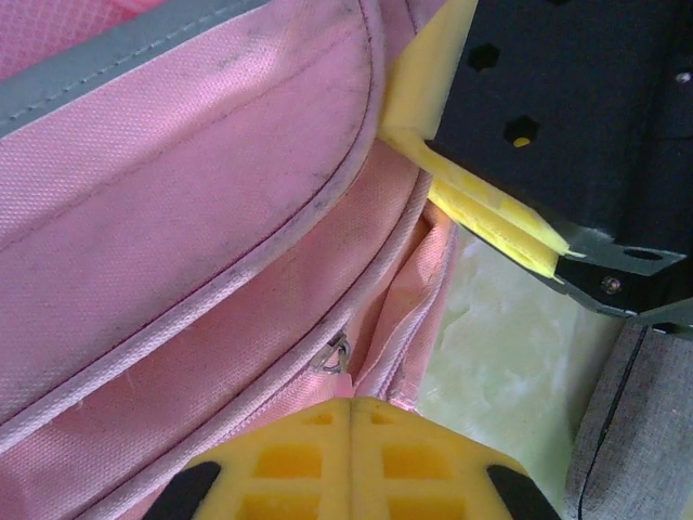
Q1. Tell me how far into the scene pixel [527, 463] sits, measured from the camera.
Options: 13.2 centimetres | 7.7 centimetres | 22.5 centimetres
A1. 22.5 centimetres

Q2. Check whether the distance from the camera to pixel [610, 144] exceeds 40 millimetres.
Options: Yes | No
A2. Yes

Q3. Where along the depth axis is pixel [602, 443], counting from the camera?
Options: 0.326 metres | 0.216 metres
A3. 0.216 metres

